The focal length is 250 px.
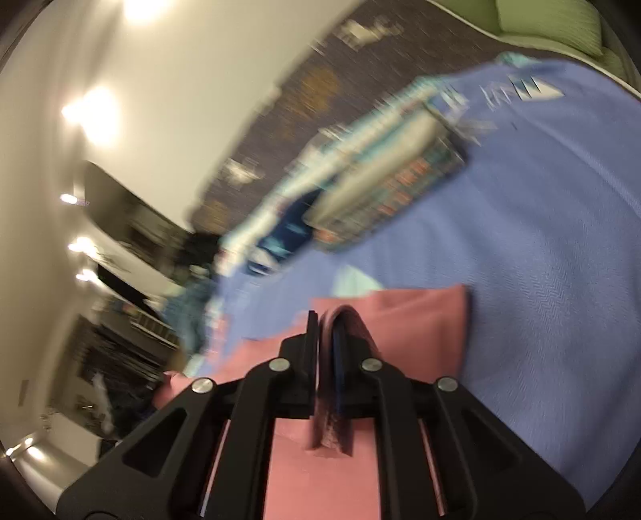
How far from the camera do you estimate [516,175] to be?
17.6cm

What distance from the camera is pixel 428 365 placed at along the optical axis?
0.143m

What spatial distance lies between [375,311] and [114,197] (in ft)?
15.110

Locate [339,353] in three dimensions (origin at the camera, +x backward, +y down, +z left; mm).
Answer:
(-87, 37, -7)

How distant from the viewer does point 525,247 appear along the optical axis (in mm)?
137

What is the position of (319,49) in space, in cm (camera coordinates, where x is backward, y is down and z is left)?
(-85.1, -94.7, 0.9)

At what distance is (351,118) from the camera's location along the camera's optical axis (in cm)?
86.1

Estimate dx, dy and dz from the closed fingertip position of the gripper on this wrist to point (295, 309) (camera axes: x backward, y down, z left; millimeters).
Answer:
(-208, 41, 37)

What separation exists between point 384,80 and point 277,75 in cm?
62.0

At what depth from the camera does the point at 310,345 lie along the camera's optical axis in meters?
0.092

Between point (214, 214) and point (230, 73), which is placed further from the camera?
point (214, 214)

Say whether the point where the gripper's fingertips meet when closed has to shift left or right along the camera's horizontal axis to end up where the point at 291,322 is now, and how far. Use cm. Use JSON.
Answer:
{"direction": "left", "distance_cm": 4.2}

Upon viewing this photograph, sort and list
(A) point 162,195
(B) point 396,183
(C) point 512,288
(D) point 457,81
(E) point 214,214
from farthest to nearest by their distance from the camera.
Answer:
(A) point 162,195 → (E) point 214,214 → (D) point 457,81 → (B) point 396,183 → (C) point 512,288

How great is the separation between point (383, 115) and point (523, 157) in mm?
614

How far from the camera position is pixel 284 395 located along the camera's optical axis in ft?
0.226

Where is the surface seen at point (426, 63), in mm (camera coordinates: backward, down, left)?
(-614, -670, -371)

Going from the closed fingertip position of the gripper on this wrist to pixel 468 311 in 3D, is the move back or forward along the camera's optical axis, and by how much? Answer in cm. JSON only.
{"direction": "forward", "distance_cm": 2.2}

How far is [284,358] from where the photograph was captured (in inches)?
3.36

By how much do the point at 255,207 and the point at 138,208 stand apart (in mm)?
3516

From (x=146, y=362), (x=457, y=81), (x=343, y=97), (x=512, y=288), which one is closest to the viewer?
(x=512, y=288)

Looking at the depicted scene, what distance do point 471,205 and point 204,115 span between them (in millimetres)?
1559

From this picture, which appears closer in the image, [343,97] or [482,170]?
[482,170]

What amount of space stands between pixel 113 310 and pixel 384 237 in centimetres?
492.7

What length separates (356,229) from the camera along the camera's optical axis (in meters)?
0.313

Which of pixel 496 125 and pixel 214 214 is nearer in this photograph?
pixel 496 125

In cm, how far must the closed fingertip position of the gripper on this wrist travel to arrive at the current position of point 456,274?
12.0

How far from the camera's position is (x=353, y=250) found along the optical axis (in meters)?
0.309
